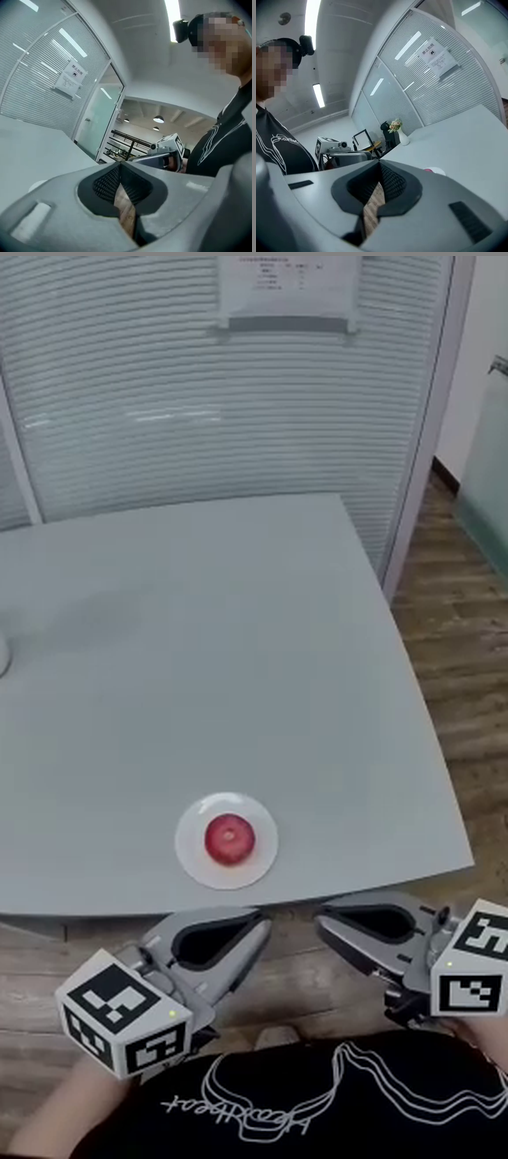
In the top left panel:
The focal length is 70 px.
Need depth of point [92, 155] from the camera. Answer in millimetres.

Roughly 2008 mm

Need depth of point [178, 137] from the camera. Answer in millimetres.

Roughly 219 mm

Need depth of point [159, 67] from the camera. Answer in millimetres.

Roughly 2084 mm

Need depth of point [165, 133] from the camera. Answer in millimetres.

Roughly 5948 mm

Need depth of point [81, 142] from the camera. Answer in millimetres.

Roughly 2194 mm

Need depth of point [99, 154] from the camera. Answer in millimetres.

Roughly 1964 mm

